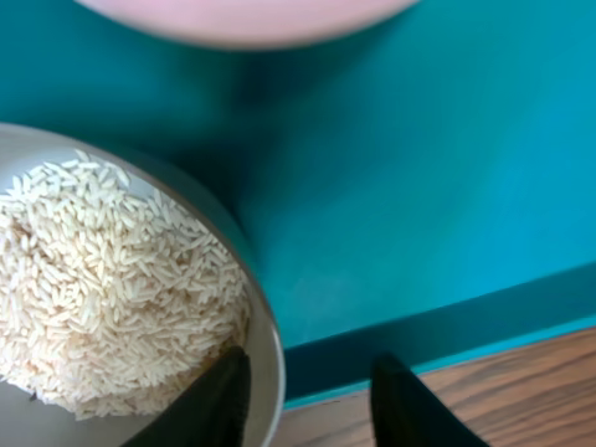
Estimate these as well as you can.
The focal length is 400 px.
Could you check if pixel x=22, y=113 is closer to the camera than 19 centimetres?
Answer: Yep
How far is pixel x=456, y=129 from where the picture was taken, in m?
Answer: ~0.126 metres
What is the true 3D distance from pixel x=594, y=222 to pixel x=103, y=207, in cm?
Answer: ~16.3 centimetres
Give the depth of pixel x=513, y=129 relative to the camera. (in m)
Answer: ~0.126 metres
